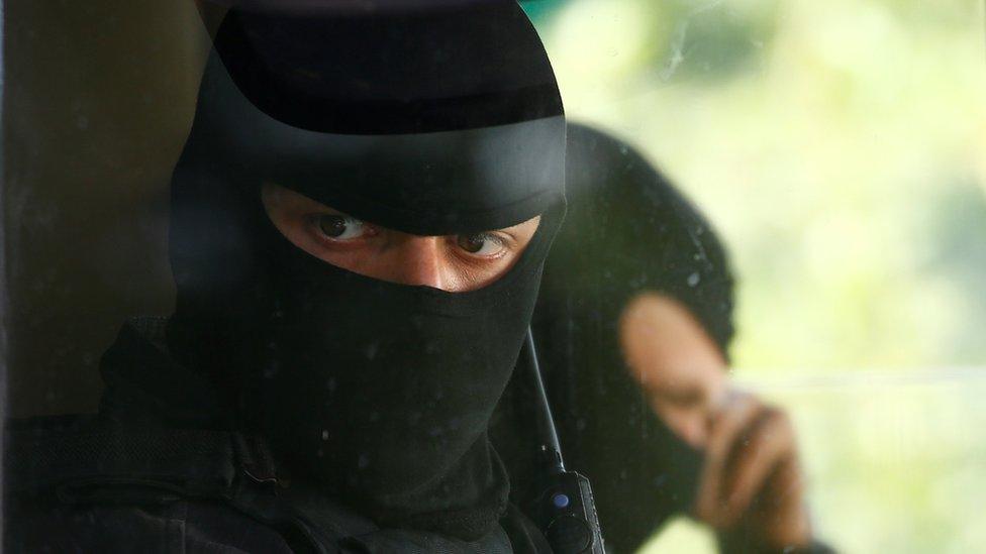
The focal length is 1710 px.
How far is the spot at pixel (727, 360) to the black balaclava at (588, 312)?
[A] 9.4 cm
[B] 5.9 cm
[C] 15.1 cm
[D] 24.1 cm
A

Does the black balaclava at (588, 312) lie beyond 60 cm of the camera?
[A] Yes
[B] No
A

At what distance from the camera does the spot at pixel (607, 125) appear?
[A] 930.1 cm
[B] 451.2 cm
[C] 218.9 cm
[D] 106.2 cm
D

